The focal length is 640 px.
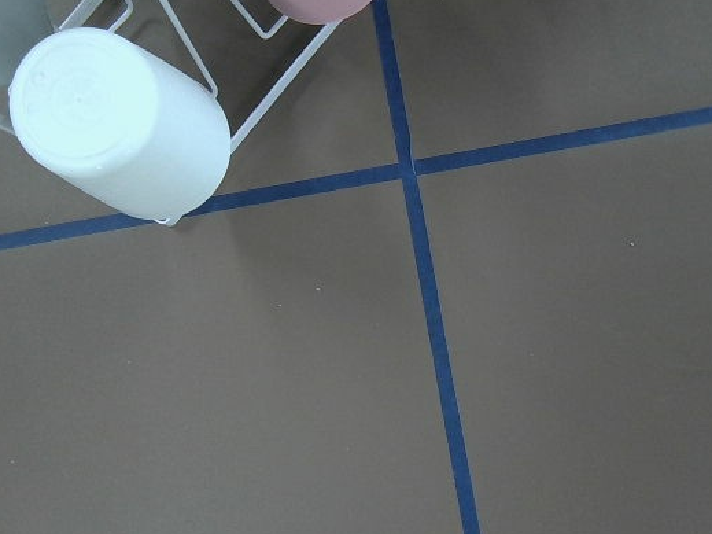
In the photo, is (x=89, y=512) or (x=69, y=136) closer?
(x=69, y=136)

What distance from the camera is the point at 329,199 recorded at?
0.397m

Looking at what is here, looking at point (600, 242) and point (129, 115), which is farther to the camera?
point (600, 242)

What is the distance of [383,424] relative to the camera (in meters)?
0.391

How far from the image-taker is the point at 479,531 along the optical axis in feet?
1.266

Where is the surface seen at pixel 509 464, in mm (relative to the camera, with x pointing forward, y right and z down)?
(386, 93, 120)

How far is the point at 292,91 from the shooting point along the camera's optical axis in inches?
15.75

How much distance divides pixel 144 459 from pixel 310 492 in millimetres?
106

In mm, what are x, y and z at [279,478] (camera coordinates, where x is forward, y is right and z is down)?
(393, -47, 130)

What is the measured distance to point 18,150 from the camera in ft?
1.338

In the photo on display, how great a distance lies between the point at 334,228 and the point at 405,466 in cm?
15.2

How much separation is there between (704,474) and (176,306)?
1.106 ft

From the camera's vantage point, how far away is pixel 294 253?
397 millimetres

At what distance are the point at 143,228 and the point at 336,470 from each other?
0.193 metres

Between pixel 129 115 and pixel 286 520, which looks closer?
pixel 129 115

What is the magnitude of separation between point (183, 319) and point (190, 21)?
0.187 metres

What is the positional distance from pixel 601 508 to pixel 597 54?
276mm

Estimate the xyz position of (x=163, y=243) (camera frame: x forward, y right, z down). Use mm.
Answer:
(401, -120, -15)

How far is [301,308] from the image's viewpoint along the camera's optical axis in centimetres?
39.6

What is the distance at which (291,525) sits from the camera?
1.285 feet

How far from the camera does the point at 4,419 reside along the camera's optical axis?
403mm
